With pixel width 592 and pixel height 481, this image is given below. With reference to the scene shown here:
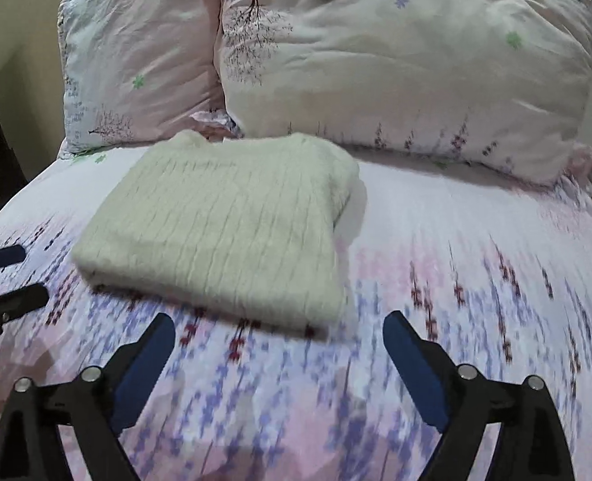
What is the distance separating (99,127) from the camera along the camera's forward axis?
0.390m

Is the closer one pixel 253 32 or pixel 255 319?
pixel 255 319

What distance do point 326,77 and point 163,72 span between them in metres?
0.254

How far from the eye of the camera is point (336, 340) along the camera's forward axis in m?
0.173

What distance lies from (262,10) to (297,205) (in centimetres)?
27.3

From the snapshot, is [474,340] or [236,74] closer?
[474,340]

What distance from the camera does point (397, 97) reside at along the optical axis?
0.261 meters

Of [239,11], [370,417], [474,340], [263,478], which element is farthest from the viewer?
[239,11]

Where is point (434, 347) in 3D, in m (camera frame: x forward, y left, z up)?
(0.084, -0.049, -0.037)

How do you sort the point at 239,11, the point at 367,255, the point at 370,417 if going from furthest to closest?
the point at 239,11
the point at 367,255
the point at 370,417

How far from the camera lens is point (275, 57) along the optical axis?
0.277 meters

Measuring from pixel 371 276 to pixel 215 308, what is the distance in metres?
0.118

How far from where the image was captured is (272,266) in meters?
0.173

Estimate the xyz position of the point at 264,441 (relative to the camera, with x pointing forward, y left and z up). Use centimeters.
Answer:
(12.8, 1.6, -11.5)

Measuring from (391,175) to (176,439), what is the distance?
0.319m

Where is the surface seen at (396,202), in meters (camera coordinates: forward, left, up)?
(0.267, -0.102, 0.039)

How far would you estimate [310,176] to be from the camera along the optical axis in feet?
0.732

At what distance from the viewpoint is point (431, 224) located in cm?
24.2

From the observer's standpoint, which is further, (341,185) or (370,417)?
(341,185)

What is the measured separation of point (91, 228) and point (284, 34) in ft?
0.964

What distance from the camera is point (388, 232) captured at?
23.9cm

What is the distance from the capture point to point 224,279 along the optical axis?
16.9 cm

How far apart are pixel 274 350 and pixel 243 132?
30.6 cm
